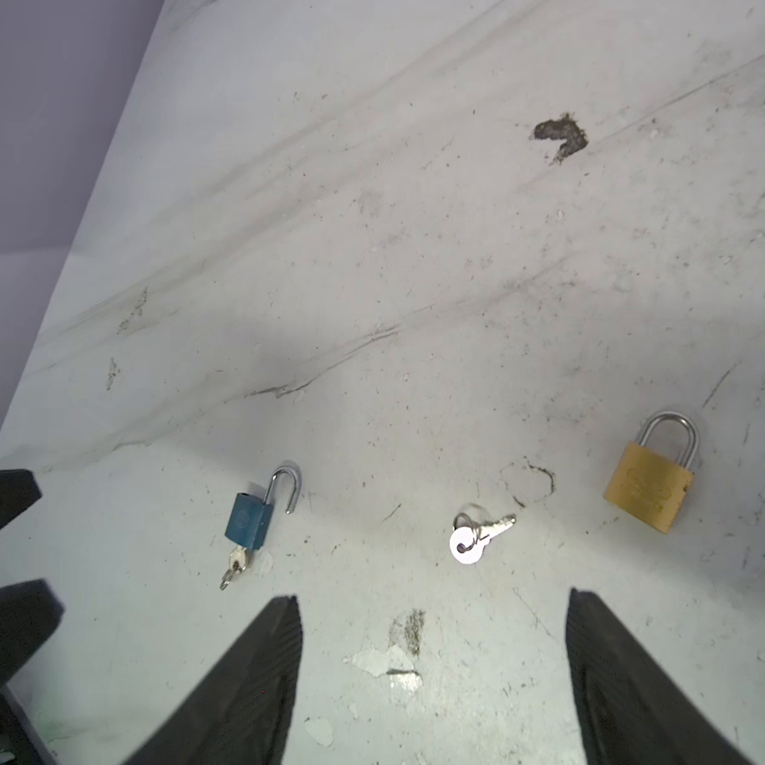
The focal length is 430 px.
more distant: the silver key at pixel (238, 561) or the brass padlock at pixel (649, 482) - The silver key
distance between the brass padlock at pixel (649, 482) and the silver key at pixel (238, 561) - 9in
